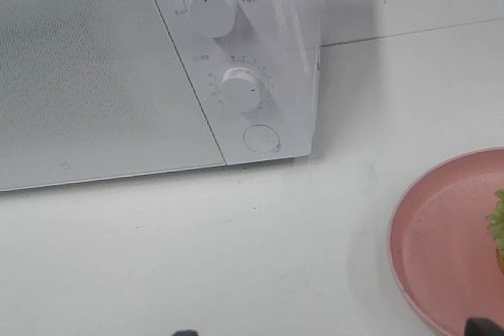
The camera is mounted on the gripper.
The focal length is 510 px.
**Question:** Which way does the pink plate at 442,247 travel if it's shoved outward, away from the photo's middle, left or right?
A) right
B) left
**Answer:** A)

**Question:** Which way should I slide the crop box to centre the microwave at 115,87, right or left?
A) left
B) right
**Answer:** A)

